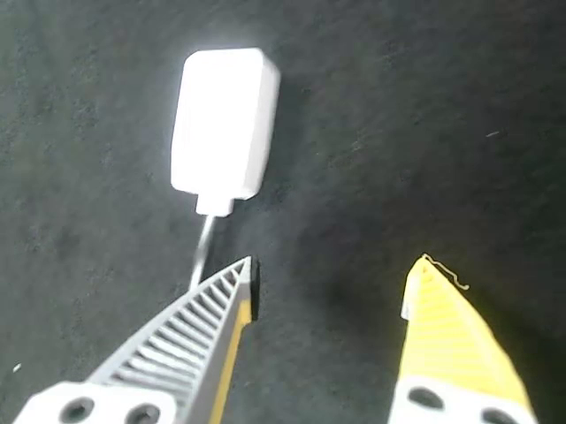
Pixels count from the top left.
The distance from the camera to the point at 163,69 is 174 millimeters.
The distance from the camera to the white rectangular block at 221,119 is 141 millimeters.
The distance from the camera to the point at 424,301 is 106 millimeters.
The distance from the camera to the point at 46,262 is 187 millimeters.
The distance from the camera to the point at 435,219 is 131 millimeters.
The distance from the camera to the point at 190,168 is 145 millimeters.
